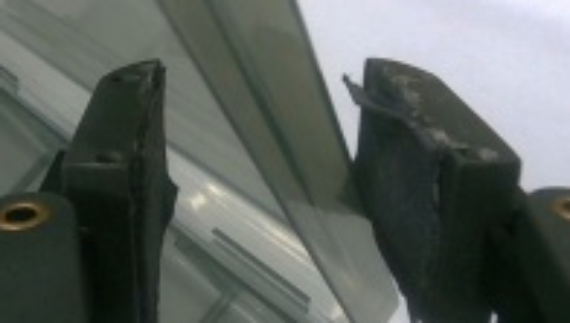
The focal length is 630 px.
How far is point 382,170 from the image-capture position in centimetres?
10.2

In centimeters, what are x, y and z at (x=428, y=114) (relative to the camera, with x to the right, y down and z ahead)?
(2.0, -0.7, 9.0)

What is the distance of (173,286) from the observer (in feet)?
0.66

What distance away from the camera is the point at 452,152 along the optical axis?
0.08 metres

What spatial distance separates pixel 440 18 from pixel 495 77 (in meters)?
0.03

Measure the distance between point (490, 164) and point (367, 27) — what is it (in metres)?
0.17

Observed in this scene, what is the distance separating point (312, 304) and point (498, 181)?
0.12 metres

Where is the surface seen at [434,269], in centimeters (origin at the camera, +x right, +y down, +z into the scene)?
(1.9, 1.4, 8.4)

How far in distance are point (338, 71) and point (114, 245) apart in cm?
16.5

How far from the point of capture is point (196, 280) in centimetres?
20.0

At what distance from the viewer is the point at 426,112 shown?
91 mm

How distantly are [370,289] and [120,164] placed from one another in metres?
0.07

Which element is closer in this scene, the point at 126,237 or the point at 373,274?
the point at 126,237

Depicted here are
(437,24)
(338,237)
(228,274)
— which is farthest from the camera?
(437,24)

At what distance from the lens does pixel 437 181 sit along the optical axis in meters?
0.08

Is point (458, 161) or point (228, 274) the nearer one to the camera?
point (458, 161)

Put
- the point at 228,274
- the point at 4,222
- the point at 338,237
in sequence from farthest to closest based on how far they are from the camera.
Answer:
the point at 228,274 > the point at 338,237 > the point at 4,222

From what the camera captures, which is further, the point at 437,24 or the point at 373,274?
the point at 437,24

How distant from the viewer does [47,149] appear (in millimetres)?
240

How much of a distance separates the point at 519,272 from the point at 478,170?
1.3 cm

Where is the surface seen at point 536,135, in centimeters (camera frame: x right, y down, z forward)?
(7.6, -0.8, 20.2)

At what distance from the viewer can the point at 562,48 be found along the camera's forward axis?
8.47 inches

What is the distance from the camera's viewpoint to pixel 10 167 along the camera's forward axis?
0.24 meters
